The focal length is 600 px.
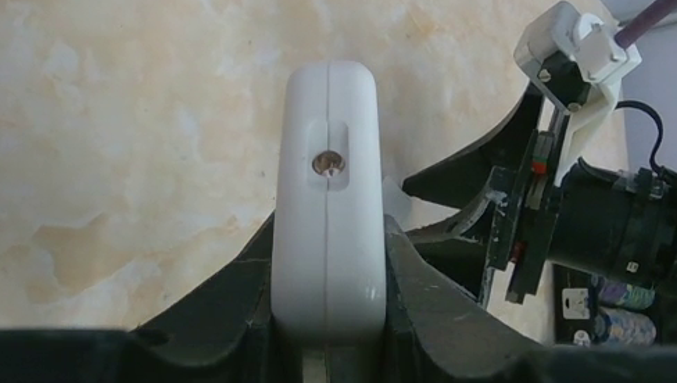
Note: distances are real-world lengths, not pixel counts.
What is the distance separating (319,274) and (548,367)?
0.055 metres

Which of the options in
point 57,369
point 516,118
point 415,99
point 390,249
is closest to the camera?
point 57,369

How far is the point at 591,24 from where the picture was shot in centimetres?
27.7

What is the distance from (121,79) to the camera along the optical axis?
26.6 cm

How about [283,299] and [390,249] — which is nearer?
[283,299]

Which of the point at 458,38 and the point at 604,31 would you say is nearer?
the point at 604,31

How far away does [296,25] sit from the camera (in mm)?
357

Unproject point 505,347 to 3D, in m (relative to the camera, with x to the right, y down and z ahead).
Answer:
(0.020, 0.019, 0.073)

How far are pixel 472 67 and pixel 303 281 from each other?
46.8 centimetres

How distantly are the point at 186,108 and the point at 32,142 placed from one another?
0.251ft

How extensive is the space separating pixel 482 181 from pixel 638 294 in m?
0.390

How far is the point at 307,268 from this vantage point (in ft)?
0.305

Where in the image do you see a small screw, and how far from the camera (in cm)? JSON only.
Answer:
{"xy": [330, 163], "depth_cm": 10.1}

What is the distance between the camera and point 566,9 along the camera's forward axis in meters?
0.271

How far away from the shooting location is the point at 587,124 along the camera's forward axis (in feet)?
0.929

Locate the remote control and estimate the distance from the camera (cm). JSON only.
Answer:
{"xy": [330, 207], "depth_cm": 9.7}

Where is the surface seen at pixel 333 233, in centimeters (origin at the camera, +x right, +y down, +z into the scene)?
(-0.1, 0.7, 9.5)

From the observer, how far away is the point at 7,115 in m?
0.227

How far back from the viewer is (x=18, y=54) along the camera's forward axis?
0.232m
